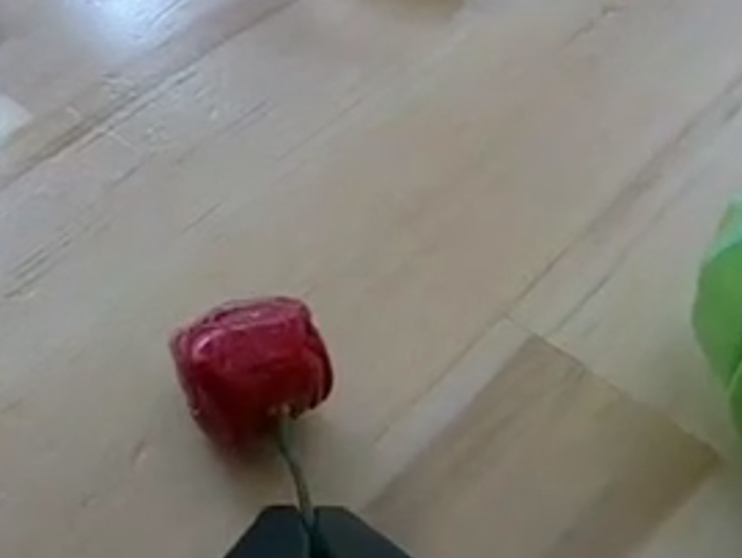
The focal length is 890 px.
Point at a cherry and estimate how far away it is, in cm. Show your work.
Position in the image: (254, 369)
Endpoints: (188, 399), (321, 333)
Apparent span = √((321 − 188)² + (399 − 333)²) = 148 px
Real span ≈ 1.9 cm
Distance = focal length × real span / apparent span = 890 × 1.9 / 148 = 11.4 cm
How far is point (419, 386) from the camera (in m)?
0.133
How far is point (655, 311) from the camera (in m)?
0.139
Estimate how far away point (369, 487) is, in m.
0.124
